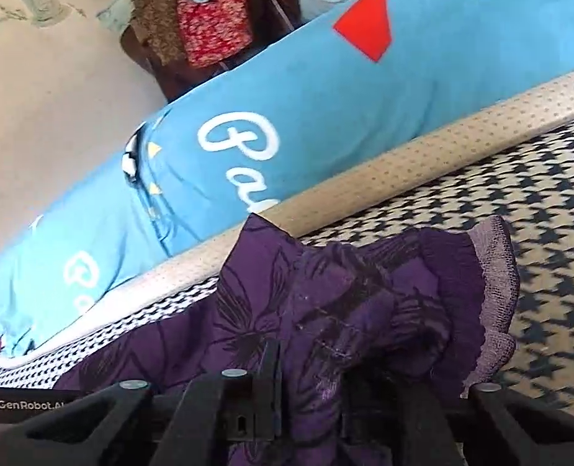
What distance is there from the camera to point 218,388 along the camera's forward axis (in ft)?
0.294

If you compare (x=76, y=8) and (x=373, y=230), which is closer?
(x=373, y=230)

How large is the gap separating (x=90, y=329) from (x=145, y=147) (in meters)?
0.278

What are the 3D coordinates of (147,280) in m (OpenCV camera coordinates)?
(-0.172, 0.058, 0.551)

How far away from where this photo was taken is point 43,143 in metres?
1.258

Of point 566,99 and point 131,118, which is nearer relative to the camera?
point 566,99

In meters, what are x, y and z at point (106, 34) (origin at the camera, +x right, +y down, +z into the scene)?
(-0.686, -0.750, 1.541)

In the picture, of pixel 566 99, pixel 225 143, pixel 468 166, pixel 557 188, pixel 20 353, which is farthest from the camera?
pixel 20 353

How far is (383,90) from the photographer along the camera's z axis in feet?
1.320

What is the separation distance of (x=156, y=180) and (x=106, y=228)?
0.111 m

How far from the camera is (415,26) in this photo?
37.3 centimetres

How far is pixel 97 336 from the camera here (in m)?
0.592

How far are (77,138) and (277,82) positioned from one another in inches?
45.09

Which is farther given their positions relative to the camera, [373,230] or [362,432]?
[373,230]

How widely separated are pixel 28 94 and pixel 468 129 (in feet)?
4.451

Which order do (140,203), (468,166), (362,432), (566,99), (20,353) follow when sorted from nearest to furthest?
1. (362,432)
2. (566,99)
3. (468,166)
4. (140,203)
5. (20,353)

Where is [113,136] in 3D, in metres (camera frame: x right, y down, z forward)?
(-0.589, -0.330, 1.474)

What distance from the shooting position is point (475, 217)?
31.4cm

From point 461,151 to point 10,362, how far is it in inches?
31.97

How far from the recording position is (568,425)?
0.066 meters

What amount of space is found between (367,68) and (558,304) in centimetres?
27.4

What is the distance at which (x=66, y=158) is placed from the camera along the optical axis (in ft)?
4.300

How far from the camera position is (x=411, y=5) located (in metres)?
0.369
